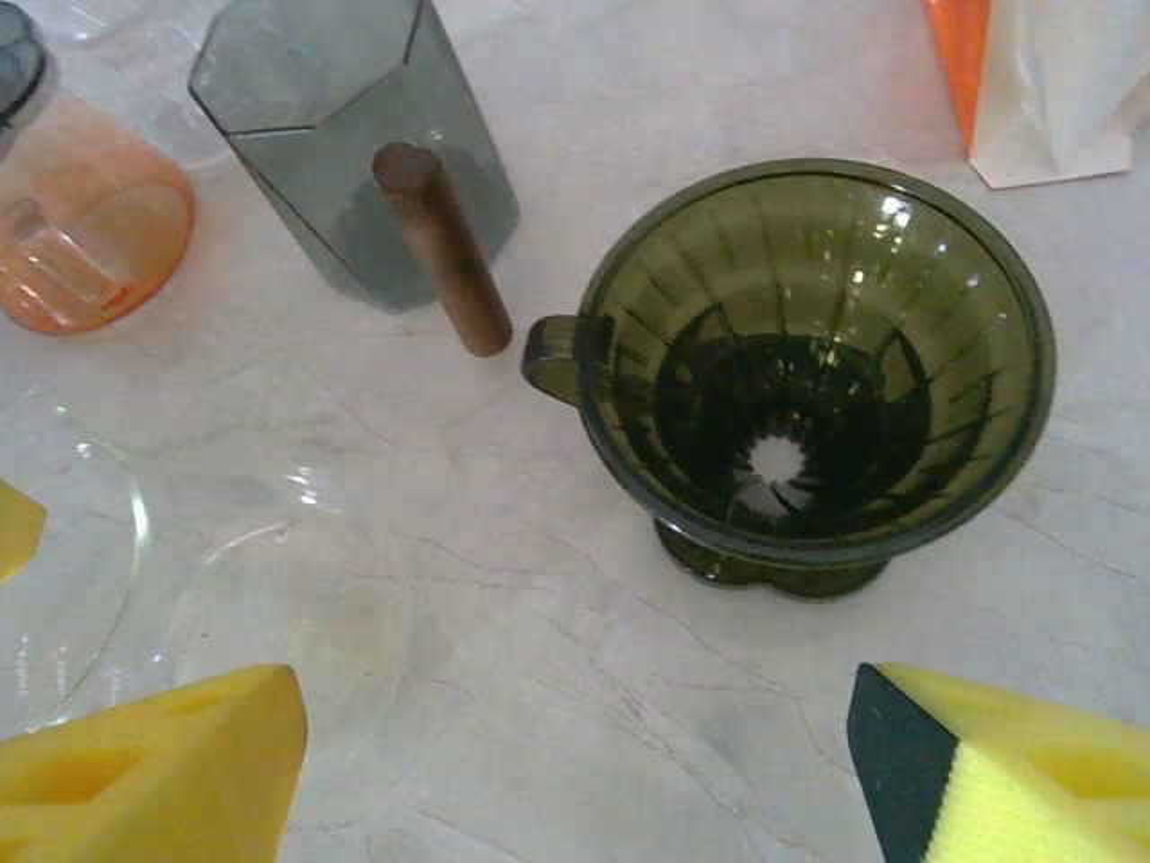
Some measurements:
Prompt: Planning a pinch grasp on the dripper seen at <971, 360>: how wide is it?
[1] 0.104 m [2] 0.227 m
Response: 1

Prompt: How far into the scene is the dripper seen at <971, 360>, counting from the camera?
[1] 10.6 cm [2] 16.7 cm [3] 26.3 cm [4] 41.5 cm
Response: 2

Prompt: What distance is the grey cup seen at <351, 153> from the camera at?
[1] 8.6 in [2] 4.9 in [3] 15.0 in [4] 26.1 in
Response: 1

